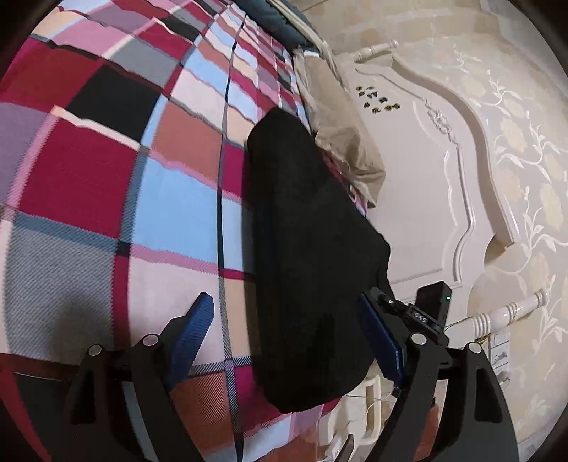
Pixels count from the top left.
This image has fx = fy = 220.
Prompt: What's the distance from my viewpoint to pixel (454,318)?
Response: 48 cm

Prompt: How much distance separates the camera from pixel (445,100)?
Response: 62 cm

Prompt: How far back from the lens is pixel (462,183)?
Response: 55 cm

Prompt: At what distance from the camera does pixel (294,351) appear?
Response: 13 cm

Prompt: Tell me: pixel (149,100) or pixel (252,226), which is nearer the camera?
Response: pixel (149,100)

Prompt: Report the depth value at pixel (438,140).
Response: 62 cm

